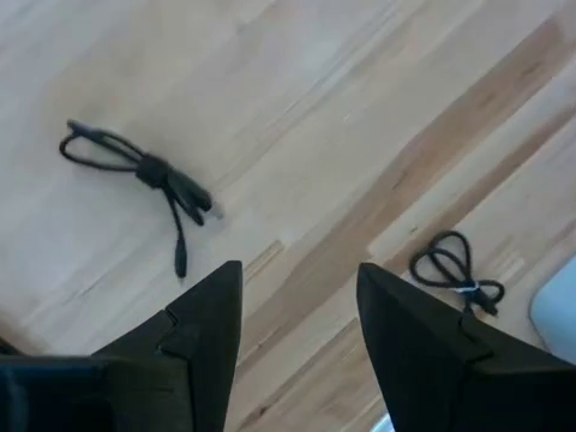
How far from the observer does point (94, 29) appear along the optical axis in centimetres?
21.1

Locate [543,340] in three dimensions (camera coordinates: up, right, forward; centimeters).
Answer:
(-12.8, 26.1, 41.0)

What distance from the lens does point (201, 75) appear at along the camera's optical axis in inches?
9.31

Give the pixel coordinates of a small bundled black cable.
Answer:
(138, 174)

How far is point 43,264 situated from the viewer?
23.2 cm

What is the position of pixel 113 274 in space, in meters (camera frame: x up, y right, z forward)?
(-0.038, -0.115, 0.248)

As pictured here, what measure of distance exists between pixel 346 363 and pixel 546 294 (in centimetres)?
20.8

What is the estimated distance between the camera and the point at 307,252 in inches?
11.53

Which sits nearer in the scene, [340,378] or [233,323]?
[233,323]

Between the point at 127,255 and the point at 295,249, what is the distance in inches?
4.62

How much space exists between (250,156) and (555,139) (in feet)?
0.90

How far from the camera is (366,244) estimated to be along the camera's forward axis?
0.31 m

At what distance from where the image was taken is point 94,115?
22.1 cm

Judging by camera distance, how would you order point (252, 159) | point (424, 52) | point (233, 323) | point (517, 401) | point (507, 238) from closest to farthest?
point (517, 401) < point (233, 323) < point (252, 159) < point (424, 52) < point (507, 238)

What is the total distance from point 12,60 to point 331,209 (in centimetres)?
21.7

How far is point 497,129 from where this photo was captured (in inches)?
12.77

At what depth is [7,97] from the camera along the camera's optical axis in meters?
0.20
